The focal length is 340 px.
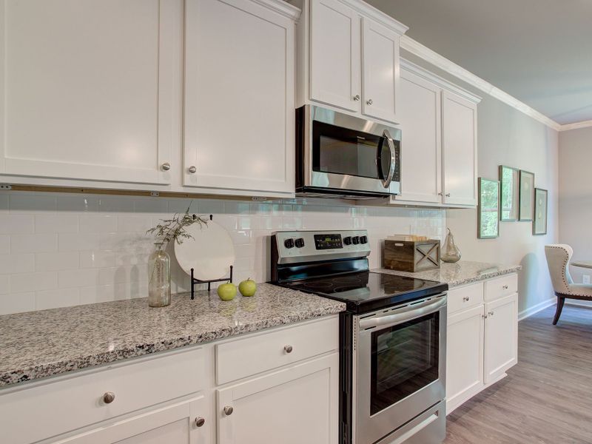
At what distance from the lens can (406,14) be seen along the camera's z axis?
8.00ft

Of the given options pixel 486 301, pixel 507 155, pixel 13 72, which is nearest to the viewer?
pixel 13 72

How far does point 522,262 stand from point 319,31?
419cm

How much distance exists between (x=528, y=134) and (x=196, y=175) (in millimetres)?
4868

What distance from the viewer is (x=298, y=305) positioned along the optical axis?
1425 mm

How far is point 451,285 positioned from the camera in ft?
6.67

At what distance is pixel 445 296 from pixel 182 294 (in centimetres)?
142

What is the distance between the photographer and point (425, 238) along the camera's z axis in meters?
2.55

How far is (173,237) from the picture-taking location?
1.59 m

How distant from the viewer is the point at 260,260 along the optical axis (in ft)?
6.35

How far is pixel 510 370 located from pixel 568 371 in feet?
1.57

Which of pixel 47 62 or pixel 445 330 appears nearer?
pixel 47 62

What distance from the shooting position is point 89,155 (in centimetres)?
117

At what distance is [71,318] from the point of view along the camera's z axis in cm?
123

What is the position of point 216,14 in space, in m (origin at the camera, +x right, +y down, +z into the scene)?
(-0.34, -0.88, 1.46)

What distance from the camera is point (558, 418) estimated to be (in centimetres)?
223

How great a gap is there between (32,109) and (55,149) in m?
0.13

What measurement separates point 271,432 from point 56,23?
5.24 feet

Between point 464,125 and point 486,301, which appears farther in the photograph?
point 464,125

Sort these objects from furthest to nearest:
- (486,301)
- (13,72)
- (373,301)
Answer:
(486,301)
(373,301)
(13,72)

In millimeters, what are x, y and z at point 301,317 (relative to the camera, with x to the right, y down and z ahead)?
(22, 372, 1332)

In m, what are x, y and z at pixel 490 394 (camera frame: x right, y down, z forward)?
(1.43, 1.27, 2.53)

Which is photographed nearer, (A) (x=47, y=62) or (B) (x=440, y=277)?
(A) (x=47, y=62)
